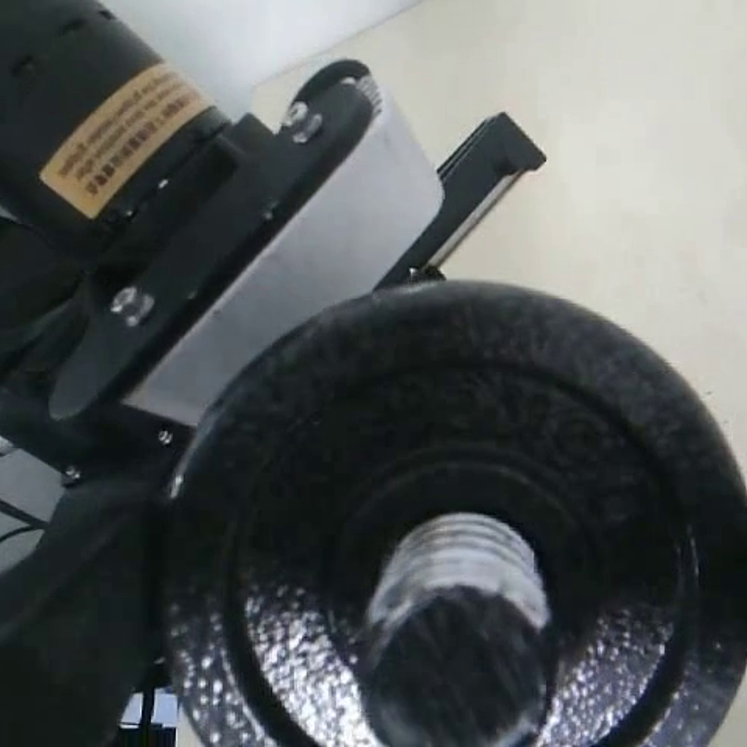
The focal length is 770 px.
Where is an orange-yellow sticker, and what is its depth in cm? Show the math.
Pixel: (157, 101)
Endpoints: (60, 197), (183, 78)
Size in the image = √((183 − 60)² + (197 − 78)²) = 171 px
Real size ≈ 3.6 cm
Distance = focal length × real size ÷ size in the image = 770 × 3.6 ÷ 171 = 16.2 cm
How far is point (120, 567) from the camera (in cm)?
8.6
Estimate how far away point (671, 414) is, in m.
0.10
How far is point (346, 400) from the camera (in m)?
0.09
